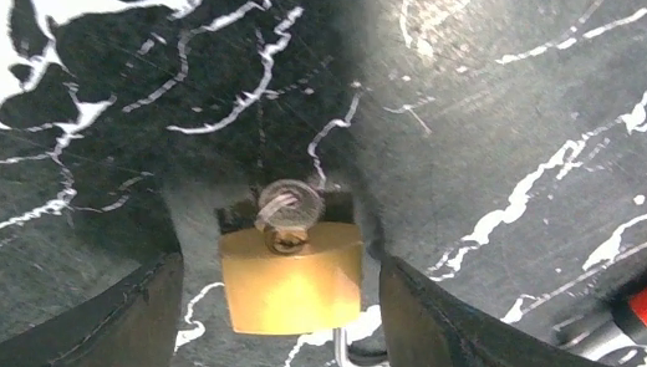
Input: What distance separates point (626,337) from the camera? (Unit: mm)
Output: 173 millimeters
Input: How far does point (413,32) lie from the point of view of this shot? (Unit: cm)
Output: 12.0 centimeters
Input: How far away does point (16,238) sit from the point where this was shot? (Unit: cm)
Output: 13.5 centimeters
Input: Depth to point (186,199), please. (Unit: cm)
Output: 13.5 centimeters
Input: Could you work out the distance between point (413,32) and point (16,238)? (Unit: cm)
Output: 11.2 centimeters
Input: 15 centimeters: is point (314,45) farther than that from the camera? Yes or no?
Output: no
